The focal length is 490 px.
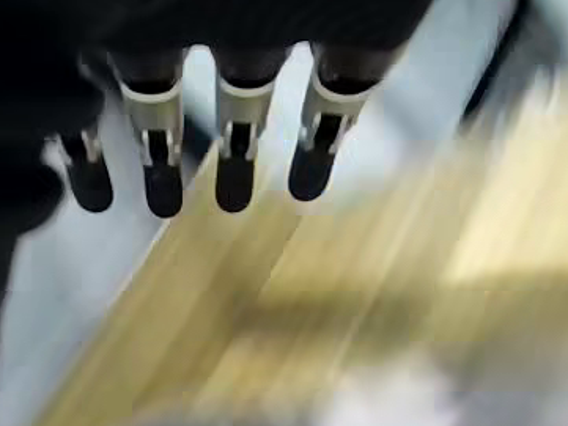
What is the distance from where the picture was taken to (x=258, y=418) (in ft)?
0.521

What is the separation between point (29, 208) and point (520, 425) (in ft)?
0.408

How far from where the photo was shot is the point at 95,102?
5.9 centimetres

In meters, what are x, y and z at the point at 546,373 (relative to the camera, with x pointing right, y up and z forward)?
(0.066, -0.042, 0.134)

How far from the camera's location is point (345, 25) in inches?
3.14

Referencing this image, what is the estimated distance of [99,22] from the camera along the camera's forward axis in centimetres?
5.5

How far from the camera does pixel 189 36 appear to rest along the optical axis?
0.074 metres

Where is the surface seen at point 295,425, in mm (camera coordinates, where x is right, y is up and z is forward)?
(4, -67, 152)

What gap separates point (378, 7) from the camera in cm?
7.8

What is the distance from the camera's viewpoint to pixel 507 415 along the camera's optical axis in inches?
5.08

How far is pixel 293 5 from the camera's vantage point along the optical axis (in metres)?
0.074

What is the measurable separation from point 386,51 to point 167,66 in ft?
0.179

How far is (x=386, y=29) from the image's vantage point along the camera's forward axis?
0.083 metres

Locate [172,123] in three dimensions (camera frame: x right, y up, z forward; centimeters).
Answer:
(-3.2, 2.6, 14.5)
